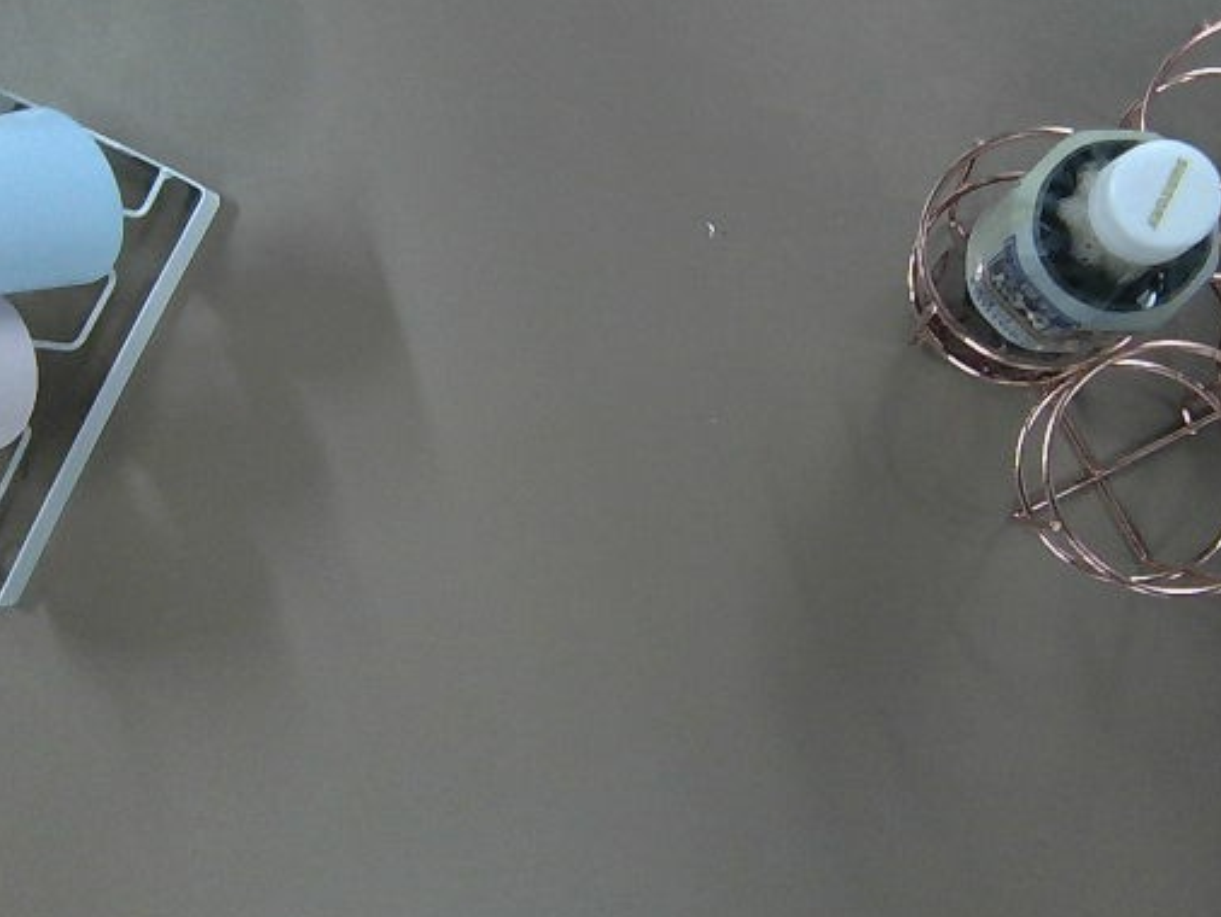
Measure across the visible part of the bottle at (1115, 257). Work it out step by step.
True size ≈ 5.9 cm
Edges: (1030, 172), (1173, 315)
Apparent size = √((1173 − 1030)² + (315 − 172)²) = 202 px
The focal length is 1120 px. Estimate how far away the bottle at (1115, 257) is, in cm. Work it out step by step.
Depth = focal length × true size / apparent size = 1120 × 5.9 / 202 = 32.7 cm
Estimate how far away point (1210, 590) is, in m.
0.473
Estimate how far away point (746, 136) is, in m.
0.525
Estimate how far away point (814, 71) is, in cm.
52.5
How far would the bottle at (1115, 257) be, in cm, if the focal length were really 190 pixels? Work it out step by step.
Depth = focal length × true size / apparent size = 190 × 5.9 / 202 = 5.5 cm
